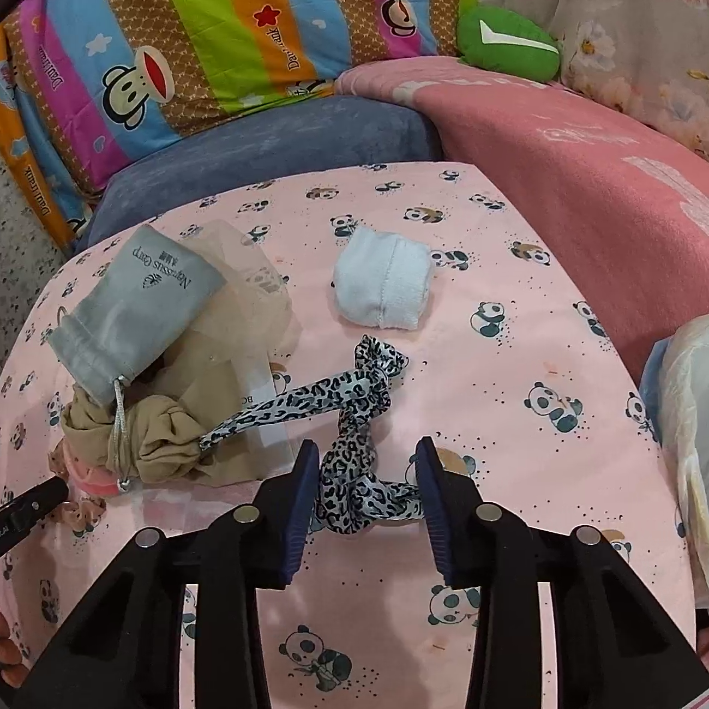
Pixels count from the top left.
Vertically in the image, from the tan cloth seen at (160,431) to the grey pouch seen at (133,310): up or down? up
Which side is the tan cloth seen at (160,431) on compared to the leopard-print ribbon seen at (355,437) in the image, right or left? left
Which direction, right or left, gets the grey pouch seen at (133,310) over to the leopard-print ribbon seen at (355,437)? right
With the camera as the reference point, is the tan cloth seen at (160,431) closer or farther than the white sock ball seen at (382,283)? closer
